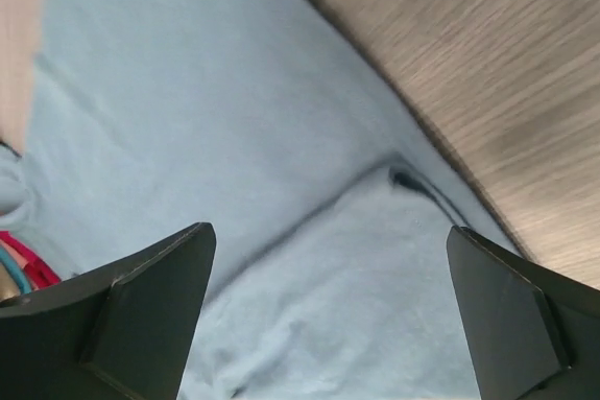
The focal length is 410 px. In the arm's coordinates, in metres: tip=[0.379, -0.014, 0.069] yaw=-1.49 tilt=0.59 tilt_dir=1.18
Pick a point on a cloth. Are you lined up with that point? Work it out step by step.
Cloth: at (200, 96)
Where the gripper would land: (389, 166)
Gap right in the image: about -0.113 m
Gap up in the image: about 0.010 m
Image right, in the arm's axes = (cos(yaw), sin(yaw)) = (cos(-1.49), sin(-1.49)) = (0.081, -0.997)
Image up, in the arm's axes = (-sin(yaw), cos(yaw)) = (0.997, 0.081)
Move = gap right * image right + gap up * image up = -0.113 * (0.081, -0.997) + 0.010 * (0.997, 0.081) = (0.001, 0.113) m
Target = tip + move = (0.379, -0.014) + (0.001, 0.113) = (0.380, 0.099) m
Distance to move = sqrt(0.001^2 + 0.113^2) = 0.113 m
Lined up (within 0.02 m)? 0.113 >= 0.02, so no
